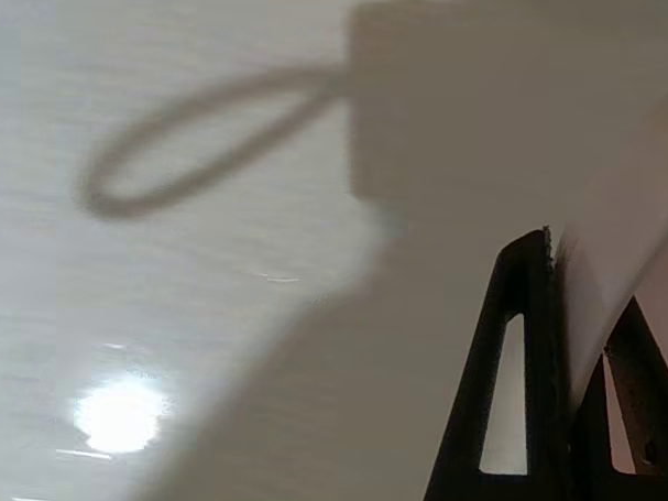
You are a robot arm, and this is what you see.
[request] how far away is pixel [294, 73] from the camera in this shot
(A) 636mm (B) 391mm (C) 241mm
[reply] C
[request] How far do you reckon pixel [215, 202] is from pixel [336, 493]?
(A) 55mm (B) 110mm
[reply] B
[request] Pixel [215, 202] — depth?
(A) 1040mm (B) 503mm (C) 243mm
[reply] C
[request] does pixel [381, 160] sit further than 100mm away from the lens
(A) Yes (B) No
[reply] A
[request] How far does pixel [269, 298] sit from pixel [299, 90]?
(A) 33mm (B) 69mm
[reply] B
